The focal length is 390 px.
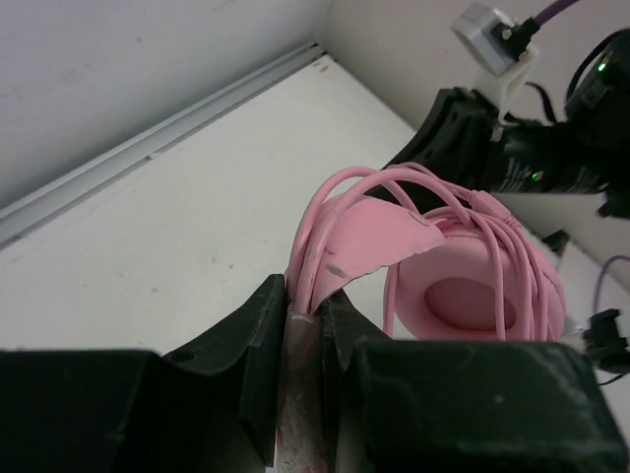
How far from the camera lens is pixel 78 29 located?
42.9 cm

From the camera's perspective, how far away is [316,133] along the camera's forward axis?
745mm

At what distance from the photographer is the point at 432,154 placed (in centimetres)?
29.2

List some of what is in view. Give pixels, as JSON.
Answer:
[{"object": "cord", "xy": [514, 258]}]

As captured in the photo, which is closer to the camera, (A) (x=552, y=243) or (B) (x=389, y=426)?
(B) (x=389, y=426)

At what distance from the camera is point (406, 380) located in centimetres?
3.2

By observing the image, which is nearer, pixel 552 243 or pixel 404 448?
pixel 404 448

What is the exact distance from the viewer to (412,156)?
1.034 ft

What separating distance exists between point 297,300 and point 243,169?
55.6 cm

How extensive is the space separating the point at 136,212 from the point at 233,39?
354 mm

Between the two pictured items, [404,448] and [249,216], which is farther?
[249,216]

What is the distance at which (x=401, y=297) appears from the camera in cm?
23.6

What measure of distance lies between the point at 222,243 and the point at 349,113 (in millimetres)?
414

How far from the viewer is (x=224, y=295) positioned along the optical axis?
541mm

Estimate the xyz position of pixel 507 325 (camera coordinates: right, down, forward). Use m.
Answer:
(0.104, 0.046, 0.209)

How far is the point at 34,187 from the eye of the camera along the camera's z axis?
0.536 metres

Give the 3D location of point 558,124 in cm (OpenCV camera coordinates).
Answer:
(18.6, -9.0, 29.4)

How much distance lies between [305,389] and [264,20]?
0.747 m
